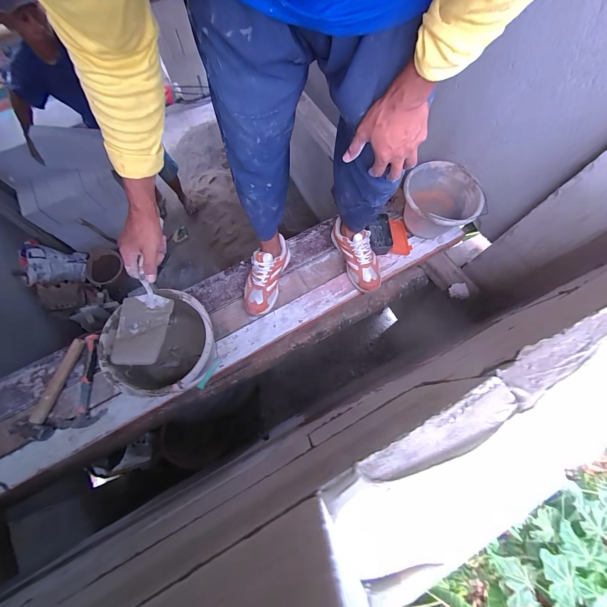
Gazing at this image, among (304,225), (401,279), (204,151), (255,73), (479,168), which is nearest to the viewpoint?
(255,73)

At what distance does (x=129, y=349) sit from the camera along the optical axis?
1.734 ft

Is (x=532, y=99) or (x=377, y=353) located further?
(x=377, y=353)

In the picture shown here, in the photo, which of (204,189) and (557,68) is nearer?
(557,68)

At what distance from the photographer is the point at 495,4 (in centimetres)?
26.9

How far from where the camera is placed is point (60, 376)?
0.830 meters

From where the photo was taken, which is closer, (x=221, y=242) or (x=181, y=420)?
(x=181, y=420)

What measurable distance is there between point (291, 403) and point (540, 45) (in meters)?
1.866

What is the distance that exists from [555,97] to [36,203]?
2569 mm

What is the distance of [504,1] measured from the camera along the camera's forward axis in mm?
264

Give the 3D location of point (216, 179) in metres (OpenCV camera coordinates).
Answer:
(-0.768, -1.088, 2.413)

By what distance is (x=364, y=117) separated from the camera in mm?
460

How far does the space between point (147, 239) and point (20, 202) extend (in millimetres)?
1967

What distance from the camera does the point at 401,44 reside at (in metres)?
0.381

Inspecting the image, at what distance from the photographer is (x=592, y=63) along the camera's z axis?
56.7 cm

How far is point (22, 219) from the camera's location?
5.684 ft

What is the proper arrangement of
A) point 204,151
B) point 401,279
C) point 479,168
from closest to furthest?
point 479,168 → point 401,279 → point 204,151

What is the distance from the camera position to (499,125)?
0.765 m

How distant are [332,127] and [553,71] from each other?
30.03 inches

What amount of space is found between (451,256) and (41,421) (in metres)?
1.474

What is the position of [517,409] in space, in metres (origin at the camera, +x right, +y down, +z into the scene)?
(0.200, 0.099, 0.256)

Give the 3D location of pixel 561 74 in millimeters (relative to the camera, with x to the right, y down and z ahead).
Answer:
(581, -517, 618)

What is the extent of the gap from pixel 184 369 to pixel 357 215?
26.88 inches
